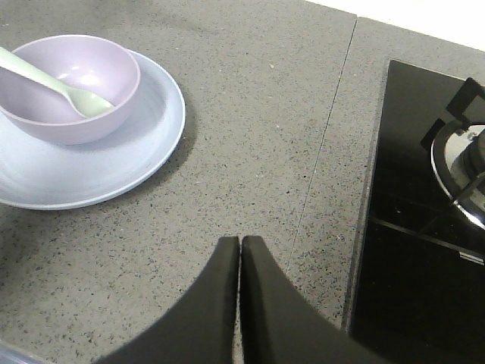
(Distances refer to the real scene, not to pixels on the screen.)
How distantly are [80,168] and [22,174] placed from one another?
4.9 cm

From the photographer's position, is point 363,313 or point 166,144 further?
point 166,144

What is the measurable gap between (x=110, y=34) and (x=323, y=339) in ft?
1.703

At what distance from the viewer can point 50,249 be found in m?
0.308

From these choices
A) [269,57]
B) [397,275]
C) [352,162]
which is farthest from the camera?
[269,57]

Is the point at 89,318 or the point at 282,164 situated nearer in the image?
the point at 89,318

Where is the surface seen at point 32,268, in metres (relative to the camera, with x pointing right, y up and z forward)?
(-0.164, -0.076, 0.296)

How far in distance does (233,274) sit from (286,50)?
18.92 inches

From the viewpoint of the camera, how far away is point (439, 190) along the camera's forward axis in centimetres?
39.6

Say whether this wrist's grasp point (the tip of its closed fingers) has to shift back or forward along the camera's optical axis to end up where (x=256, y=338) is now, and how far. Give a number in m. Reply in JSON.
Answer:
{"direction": "back", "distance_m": 0.051}

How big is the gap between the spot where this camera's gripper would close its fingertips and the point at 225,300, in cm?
4.1

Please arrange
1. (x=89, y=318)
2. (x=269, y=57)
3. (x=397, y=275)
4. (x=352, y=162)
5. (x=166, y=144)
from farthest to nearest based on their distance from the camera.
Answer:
1. (x=269, y=57)
2. (x=352, y=162)
3. (x=166, y=144)
4. (x=397, y=275)
5. (x=89, y=318)

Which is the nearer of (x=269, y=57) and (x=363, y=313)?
(x=363, y=313)

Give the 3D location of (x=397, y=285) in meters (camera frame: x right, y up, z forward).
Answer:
(0.131, -0.097, 0.319)

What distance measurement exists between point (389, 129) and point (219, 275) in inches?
15.78

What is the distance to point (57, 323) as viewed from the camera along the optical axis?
0.274 meters

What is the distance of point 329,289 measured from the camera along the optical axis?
31.6 centimetres

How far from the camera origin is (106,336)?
0.896 feet

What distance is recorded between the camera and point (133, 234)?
0.325 m

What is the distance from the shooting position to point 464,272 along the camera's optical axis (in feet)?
1.124

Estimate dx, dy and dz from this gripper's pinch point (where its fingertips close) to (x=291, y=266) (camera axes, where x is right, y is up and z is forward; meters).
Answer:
(0.042, -0.053, 0.204)

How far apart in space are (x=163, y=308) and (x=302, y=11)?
1.653 ft

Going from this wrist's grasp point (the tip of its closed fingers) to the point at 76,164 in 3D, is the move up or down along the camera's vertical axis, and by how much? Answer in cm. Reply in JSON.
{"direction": "up", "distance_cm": 3.6}

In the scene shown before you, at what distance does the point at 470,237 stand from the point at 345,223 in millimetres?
125

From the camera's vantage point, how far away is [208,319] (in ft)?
0.236

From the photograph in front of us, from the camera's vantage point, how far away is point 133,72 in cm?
40.4

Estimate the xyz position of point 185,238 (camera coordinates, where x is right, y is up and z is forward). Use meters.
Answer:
(-0.049, -0.060, 0.328)
